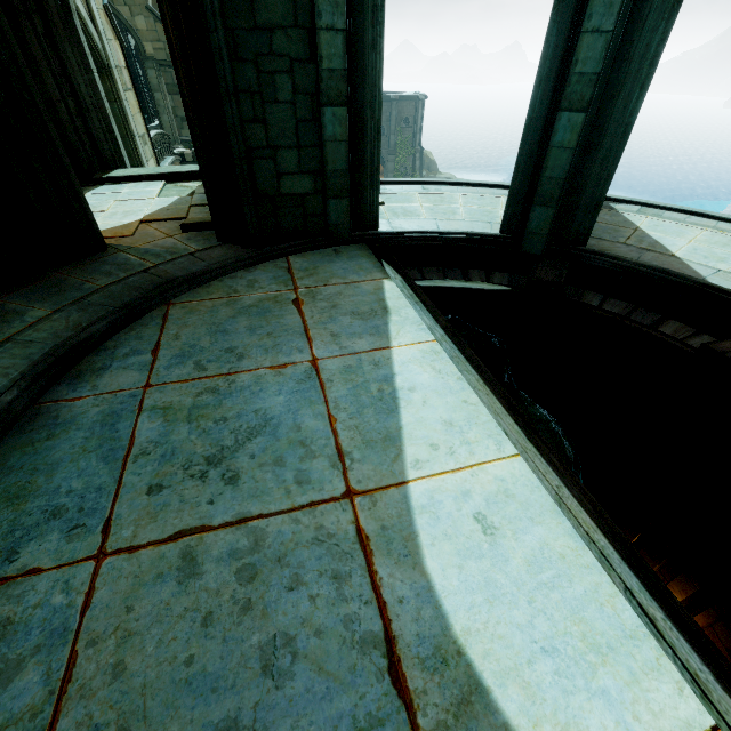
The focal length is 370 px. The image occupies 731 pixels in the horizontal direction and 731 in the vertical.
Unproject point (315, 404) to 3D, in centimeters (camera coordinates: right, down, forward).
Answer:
(-45, 36, 332)

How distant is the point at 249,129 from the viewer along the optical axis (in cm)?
498

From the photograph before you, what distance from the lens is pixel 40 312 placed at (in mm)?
4391

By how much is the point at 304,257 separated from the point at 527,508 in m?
4.78

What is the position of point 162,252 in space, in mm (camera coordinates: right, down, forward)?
(-3218, -1786, 5801)

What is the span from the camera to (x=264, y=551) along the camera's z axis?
7.59 feet

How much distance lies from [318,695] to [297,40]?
6350 millimetres

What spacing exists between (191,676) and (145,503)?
115 centimetres

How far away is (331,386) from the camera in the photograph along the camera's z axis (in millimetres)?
3506

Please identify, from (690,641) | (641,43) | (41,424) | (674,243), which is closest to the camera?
(690,641)

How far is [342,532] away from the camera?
7.90 ft

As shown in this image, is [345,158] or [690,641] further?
[345,158]

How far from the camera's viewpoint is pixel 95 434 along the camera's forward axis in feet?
9.95

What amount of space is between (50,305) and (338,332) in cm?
361

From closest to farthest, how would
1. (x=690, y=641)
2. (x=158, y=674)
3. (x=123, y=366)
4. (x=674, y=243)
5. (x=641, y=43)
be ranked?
(x=158, y=674)
(x=690, y=641)
(x=123, y=366)
(x=641, y=43)
(x=674, y=243)

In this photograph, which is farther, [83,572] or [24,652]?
[83,572]

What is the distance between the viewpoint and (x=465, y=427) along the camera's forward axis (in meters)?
3.12

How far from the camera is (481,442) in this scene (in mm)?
2996

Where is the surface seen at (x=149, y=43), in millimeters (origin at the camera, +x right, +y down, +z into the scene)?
(-12908, -19174, 21797)

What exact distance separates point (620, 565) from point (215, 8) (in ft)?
21.6

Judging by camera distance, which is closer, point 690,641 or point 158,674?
point 158,674

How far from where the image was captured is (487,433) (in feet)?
10.1

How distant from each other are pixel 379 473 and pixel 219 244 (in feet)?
16.5
